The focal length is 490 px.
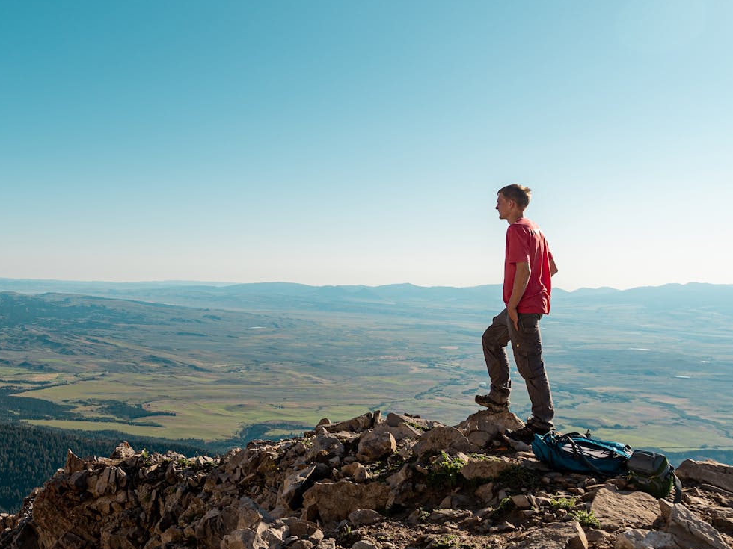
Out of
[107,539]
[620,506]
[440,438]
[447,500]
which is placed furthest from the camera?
[107,539]

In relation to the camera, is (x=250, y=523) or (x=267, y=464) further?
(x=267, y=464)

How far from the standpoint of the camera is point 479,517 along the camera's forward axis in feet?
19.9

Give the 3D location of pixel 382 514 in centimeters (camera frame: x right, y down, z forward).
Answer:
(24, 343, 702)

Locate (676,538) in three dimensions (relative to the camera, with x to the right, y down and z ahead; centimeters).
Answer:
(302, 258, 471)

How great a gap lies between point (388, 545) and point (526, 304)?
168 inches

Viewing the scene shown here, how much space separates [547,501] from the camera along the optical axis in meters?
6.02

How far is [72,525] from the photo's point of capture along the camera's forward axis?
1151cm

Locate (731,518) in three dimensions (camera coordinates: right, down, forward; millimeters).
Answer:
(4177, 2799, 5514)

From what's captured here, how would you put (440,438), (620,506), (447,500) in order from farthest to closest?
(440,438) → (447,500) → (620,506)

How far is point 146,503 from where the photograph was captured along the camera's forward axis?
10.9 meters

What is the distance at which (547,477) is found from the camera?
6783mm

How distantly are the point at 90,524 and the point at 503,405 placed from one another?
9.61m

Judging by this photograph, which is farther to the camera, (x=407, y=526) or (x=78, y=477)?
(x=78, y=477)

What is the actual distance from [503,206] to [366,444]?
4973mm

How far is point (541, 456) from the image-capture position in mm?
7080

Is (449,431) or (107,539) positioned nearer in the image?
(449,431)

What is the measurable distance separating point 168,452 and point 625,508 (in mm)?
12173

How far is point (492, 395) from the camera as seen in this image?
387 inches

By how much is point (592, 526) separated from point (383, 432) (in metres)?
4.66

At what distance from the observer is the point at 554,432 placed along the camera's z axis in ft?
25.9

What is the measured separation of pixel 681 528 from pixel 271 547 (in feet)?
15.2

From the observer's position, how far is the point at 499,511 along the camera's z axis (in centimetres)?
609
